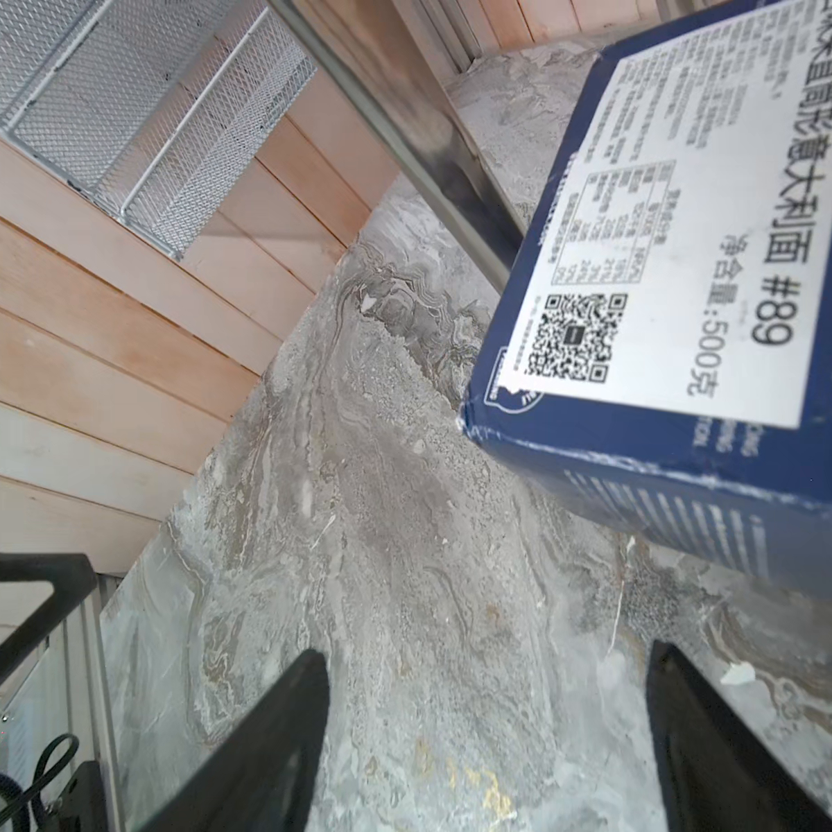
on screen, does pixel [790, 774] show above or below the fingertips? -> below
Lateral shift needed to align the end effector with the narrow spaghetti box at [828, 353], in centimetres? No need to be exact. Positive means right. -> +6
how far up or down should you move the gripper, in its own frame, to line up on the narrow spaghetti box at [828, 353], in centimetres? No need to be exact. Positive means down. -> -6
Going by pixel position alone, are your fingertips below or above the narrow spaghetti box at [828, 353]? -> below
